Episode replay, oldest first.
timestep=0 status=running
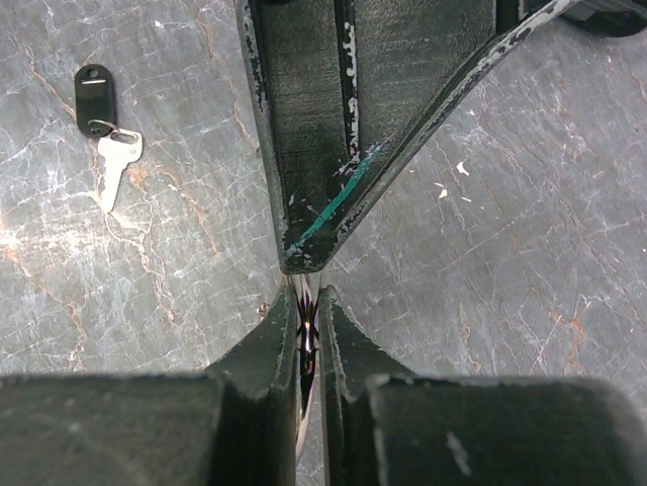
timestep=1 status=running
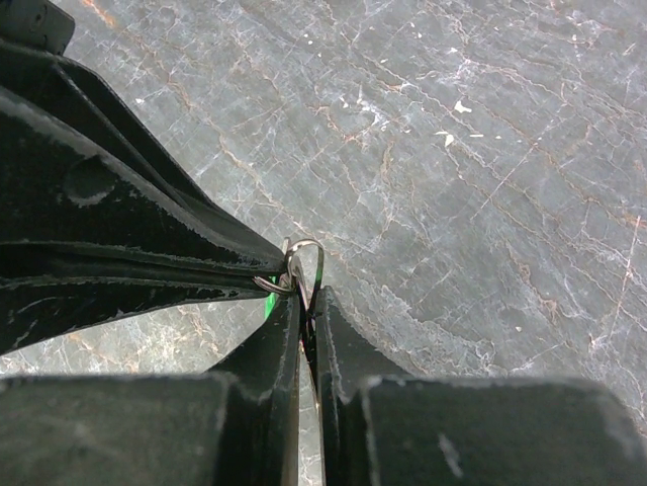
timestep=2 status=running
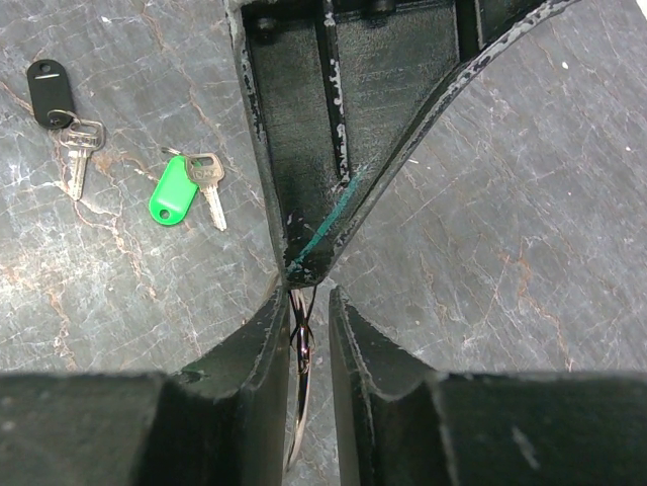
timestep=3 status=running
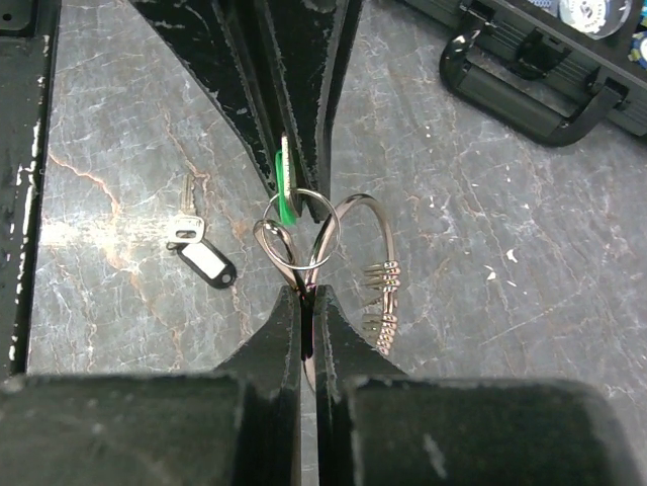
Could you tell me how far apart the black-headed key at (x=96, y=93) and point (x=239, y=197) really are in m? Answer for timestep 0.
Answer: Roughly 0.107 m.
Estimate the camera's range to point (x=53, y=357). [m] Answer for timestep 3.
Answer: Roughly 0.275 m.
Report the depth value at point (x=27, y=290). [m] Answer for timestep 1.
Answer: Roughly 0.067 m.
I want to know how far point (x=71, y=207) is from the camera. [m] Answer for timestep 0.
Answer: Roughly 0.248 m.
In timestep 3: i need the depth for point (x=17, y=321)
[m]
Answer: Roughly 0.277 m.
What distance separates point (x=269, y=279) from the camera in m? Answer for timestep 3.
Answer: Roughly 0.313 m.
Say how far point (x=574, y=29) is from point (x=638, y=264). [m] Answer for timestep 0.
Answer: Roughly 0.197 m.
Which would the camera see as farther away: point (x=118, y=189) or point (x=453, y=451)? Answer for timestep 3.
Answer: Point (x=118, y=189).
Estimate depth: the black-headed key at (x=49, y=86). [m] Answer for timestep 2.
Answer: Roughly 0.264 m.
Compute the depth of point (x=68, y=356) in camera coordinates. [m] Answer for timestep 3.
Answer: Roughly 0.277 m.
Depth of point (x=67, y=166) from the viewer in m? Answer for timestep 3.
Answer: Roughly 0.305 m.
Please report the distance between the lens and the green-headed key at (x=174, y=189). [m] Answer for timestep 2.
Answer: Roughly 0.268 m.
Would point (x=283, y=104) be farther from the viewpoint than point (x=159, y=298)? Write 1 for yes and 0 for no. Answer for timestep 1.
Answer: 1
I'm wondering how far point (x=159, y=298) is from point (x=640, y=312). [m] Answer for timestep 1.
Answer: Roughly 0.252 m.
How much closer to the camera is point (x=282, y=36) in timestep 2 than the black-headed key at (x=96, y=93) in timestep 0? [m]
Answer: 0.151 m.
